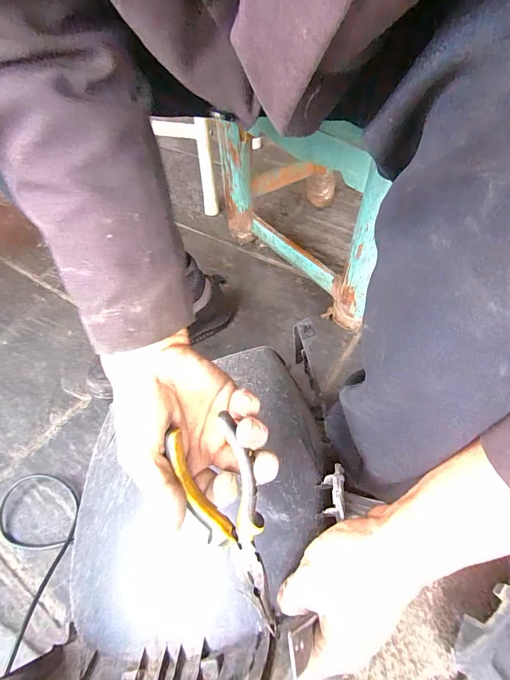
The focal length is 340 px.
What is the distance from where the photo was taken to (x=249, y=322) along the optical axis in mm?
603

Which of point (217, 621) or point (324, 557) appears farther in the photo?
point (217, 621)

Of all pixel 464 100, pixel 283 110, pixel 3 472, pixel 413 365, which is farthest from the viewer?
pixel 3 472

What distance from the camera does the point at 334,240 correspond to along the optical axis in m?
0.765

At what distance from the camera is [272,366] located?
0.392 meters

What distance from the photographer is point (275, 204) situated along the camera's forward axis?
84.3 cm

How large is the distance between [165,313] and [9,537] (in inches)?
14.87

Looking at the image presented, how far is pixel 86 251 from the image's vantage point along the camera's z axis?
221 mm

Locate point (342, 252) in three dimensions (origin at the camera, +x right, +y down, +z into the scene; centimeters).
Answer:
(19.3, -19.2, 74.2)

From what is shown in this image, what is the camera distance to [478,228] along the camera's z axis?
0.401ft

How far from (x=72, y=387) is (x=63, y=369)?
0.157 feet

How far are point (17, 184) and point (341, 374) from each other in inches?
18.32

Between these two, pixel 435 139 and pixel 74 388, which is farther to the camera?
pixel 74 388

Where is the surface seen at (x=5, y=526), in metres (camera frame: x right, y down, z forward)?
(-0.302, 0.227, 0.409)

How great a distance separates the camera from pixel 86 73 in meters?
0.195

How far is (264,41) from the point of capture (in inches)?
4.89

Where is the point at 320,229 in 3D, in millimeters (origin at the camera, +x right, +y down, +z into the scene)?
(154, -260, 792)

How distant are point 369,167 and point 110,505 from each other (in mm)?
491

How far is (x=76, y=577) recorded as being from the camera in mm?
341

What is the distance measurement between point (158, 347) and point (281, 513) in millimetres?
178

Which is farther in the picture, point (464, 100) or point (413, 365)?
point (413, 365)

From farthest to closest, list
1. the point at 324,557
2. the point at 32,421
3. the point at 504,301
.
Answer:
the point at 32,421 → the point at 324,557 → the point at 504,301

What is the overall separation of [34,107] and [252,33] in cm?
14.0
